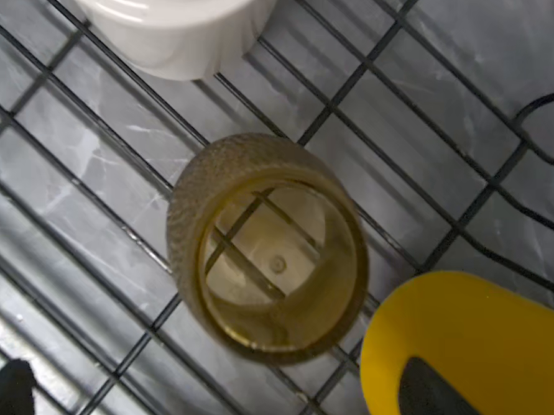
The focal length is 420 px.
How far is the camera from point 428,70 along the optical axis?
228 millimetres

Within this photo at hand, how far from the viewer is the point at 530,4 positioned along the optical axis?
237 mm

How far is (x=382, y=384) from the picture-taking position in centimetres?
18.6

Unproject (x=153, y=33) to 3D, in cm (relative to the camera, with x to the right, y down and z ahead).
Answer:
(-3.4, -4.5, 10.6)

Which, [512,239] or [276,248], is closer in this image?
[276,248]

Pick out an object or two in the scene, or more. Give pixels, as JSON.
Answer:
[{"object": "upside-down olive-brown glass", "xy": [267, 246]}]

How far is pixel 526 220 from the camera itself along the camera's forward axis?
248 millimetres

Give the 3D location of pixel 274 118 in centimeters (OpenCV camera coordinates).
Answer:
(-0.2, -4.3, 21.3)

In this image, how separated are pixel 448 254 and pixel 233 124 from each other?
127mm

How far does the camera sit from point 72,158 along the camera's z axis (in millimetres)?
194

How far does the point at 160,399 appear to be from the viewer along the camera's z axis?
8.59 inches

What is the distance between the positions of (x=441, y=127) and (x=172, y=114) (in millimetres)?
139

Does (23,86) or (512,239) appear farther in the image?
(512,239)

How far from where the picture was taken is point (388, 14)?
22.1cm

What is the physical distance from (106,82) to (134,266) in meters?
0.088

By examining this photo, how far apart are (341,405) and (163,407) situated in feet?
0.295

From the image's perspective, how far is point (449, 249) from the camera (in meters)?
0.240

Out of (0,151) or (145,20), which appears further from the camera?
(0,151)
